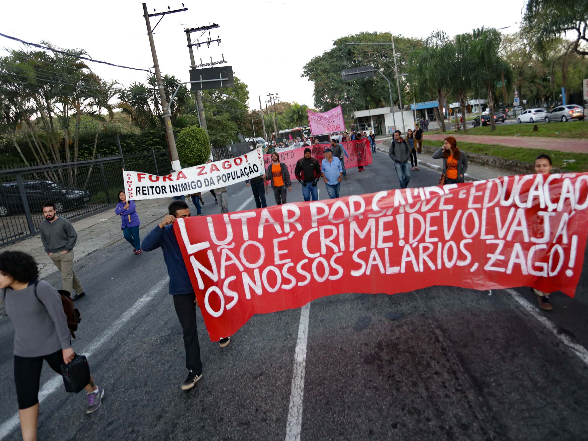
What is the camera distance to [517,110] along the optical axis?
6590 centimetres

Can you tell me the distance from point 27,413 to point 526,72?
62801 millimetres

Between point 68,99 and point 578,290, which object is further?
point 68,99

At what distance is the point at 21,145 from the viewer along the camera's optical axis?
25573 millimetres

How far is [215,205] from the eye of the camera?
1654cm

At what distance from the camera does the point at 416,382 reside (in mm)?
3733

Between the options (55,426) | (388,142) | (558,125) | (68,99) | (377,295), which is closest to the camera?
(55,426)

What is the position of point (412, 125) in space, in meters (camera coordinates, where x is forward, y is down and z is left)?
(64.17, -14.29, -17.80)

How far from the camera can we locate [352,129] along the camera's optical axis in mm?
62740

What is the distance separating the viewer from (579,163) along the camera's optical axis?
39.4 feet

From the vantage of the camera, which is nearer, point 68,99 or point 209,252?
point 209,252

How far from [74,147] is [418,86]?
27378mm

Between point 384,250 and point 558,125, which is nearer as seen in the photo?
point 384,250

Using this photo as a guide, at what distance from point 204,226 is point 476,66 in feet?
111

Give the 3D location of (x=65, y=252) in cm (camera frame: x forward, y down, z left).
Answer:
(678, 50, 365)

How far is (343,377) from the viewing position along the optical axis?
12.9ft

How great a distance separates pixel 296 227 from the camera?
4.72m

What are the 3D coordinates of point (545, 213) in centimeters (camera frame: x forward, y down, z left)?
(470, -8, -276)

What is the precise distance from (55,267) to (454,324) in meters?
9.51

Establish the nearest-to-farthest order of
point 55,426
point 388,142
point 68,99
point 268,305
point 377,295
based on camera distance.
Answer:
point 55,426
point 268,305
point 377,295
point 68,99
point 388,142

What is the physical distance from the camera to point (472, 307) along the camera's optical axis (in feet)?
16.5

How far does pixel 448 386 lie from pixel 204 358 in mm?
2511

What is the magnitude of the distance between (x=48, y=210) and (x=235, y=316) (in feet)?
12.8
